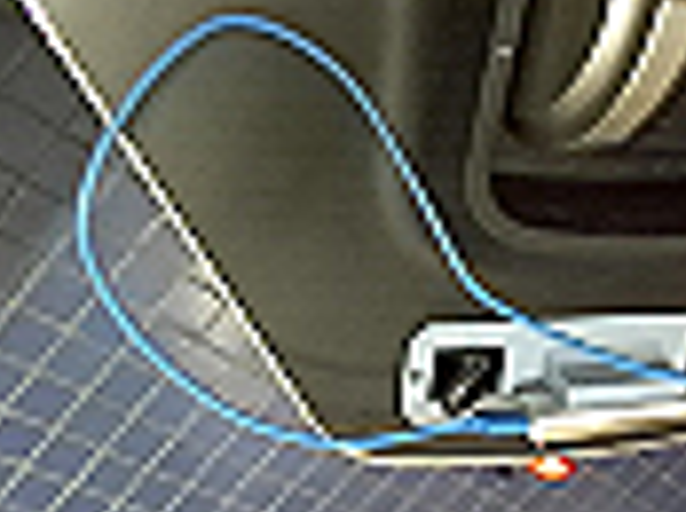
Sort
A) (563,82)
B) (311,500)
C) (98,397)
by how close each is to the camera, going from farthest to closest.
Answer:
1. (311,500)
2. (98,397)
3. (563,82)

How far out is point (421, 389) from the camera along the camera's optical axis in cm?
35.0

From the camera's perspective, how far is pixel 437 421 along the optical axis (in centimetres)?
34.6

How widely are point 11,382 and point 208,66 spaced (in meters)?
0.482

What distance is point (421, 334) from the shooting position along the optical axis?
342mm

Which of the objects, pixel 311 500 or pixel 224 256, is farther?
pixel 311 500

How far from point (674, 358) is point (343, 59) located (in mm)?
249

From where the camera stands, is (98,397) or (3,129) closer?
(3,129)

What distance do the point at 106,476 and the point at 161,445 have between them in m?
0.063

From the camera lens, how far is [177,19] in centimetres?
27.1

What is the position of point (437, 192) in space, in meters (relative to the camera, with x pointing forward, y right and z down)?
(0.317, 0.043, -0.028)

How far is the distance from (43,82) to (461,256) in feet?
1.271

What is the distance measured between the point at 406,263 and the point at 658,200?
5.74 inches

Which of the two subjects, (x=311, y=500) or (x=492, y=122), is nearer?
(x=492, y=122)

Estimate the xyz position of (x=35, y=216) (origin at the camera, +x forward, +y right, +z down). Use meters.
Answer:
(0.595, -0.252, -0.032)

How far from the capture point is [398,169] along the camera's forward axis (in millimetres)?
311

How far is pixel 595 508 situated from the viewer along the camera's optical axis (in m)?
0.966

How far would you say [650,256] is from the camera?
1.095ft

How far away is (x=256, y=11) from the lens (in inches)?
10.90

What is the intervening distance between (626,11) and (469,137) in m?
0.079

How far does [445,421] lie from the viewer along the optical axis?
34.5cm

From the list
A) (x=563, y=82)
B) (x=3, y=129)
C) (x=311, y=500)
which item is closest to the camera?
(x=563, y=82)

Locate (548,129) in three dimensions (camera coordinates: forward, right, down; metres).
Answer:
(0.268, 0.078, -0.048)
